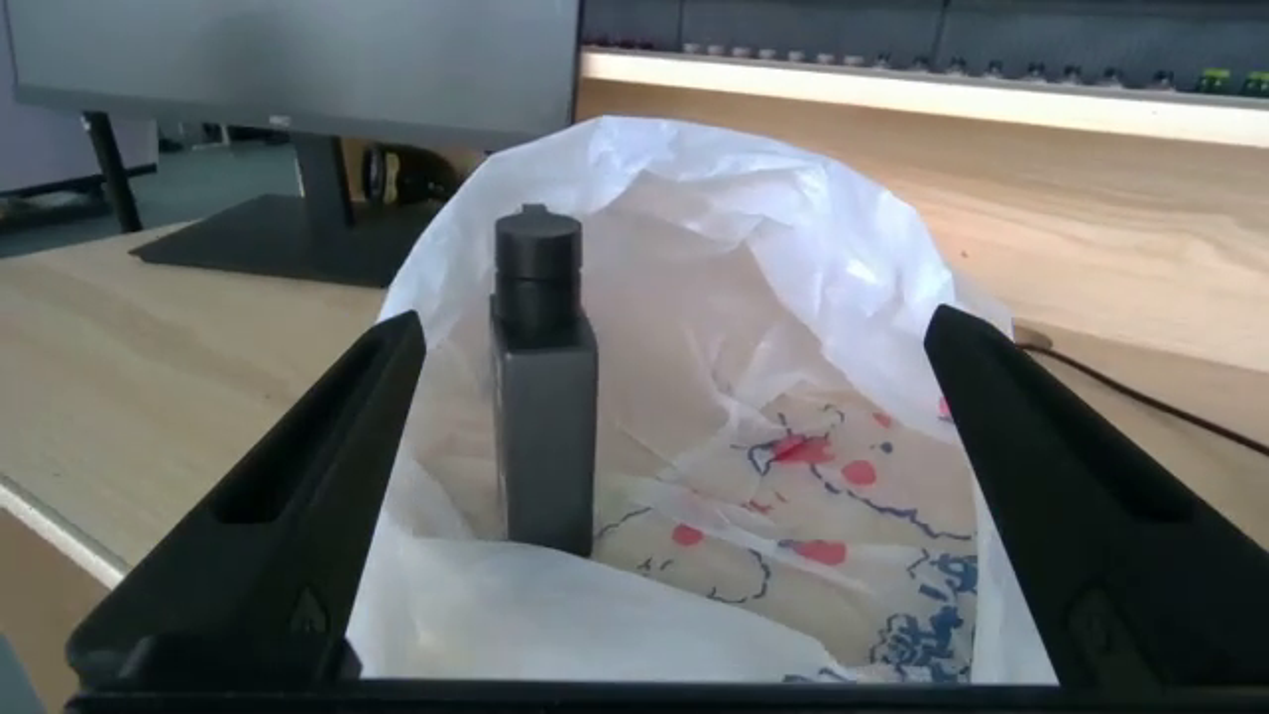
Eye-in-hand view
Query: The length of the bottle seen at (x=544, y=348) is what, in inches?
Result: 5.2
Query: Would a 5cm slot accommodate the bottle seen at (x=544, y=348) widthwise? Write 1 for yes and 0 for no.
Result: 1
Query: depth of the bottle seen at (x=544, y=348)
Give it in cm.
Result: 22.3
